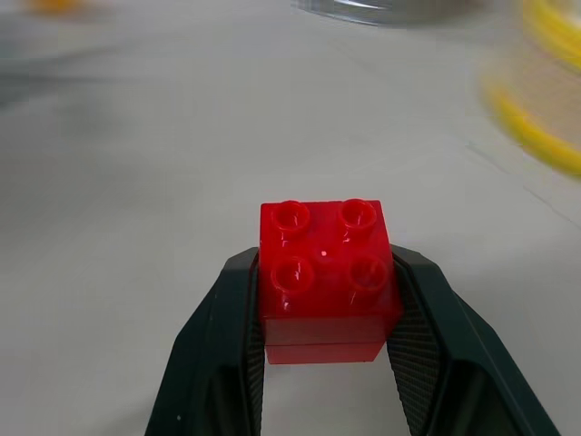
How long would a straight line from the spot at pixel [272, 361] to the studded red cube located at [325, 277] be? Reply in plain English.
Close to 34mm.
The spot at pixel [457, 143] is it farther from camera than the spot at pixel [354, 358]? (Y/N)
Y
How much farther off is the spot at pixel [568, 191] than the spot at pixel [425, 287]? Reply in plain English.
Something like 139mm.
I'd like to know the distance between the spot at pixel [320, 214] and the spot at pixel [425, 287]. Reply in plain English.
Just about 28mm.
Estimate the camera's range to the studded red cube located at [325, 277]. Reply in plain English.
Its depth is about 74mm.
